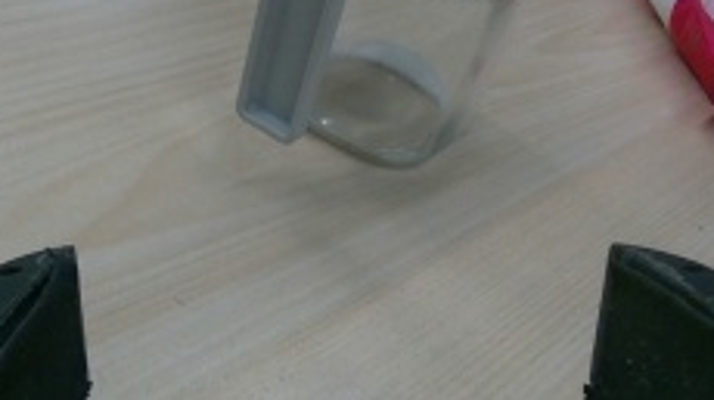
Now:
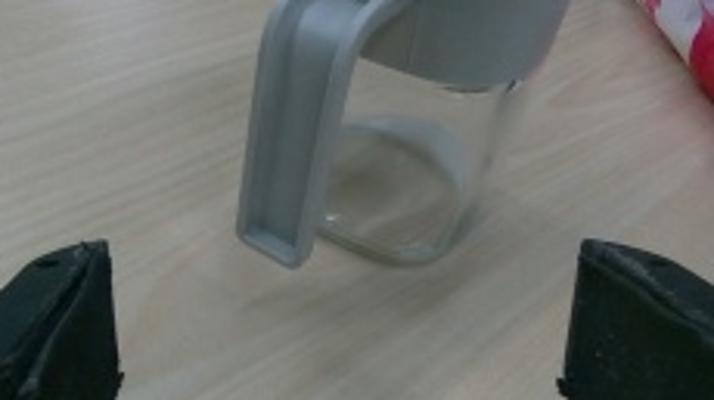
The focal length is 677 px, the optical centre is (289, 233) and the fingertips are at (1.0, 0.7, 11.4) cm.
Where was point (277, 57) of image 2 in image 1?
out of view
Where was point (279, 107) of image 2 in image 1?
out of view
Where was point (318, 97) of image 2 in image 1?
out of view
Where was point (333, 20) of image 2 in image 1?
out of view
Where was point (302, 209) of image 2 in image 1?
[300, 88]
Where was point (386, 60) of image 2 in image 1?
out of view
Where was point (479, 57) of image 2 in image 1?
out of view
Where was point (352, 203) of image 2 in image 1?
[343, 109]
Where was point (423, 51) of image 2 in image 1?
out of view
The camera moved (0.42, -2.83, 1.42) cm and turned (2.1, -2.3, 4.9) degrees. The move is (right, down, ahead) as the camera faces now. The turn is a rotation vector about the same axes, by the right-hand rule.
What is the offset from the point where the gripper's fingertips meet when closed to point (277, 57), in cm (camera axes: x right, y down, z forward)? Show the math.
Same point in image 1: out of view, so can't triangulate
Estimated depth: about 15.9 cm
Right of the camera = (x - centre x) * depth / focal length = (277 - 289) * 15.9 / 677 = -0.3 cm
Down from the camera = (y - centre y) * depth / focal length = (57 - 233) * 15.9 / 677 = -4.1 cm
From the fingertips = (right, down, depth) - fingertips = (-0.3, -4.1, 15.9) - (1.0, 0.7, 11.4) = (-1.3, -4.8, 4.5) cm
Would the fingertips close on that exact spot? no
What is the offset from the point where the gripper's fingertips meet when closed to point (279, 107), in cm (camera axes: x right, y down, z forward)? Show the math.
Same point in image 1: out of view, so can't triangulate
Estimated depth: about 16.5 cm
Right of the camera = (x - centre x) * depth / focal length = (279 - 289) * 16.5 / 677 = -0.2 cm
Down from the camera = (y - centre y) * depth / focal length = (107 - 233) * 16.5 / 677 = -3.1 cm
From the fingertips = (right, down, depth) - fingertips = (-0.2, -3.1, 16.5) - (1.0, 0.7, 11.4) = (-1.2, -3.8, 5.1) cm
Would the fingertips close on that exact spot? no
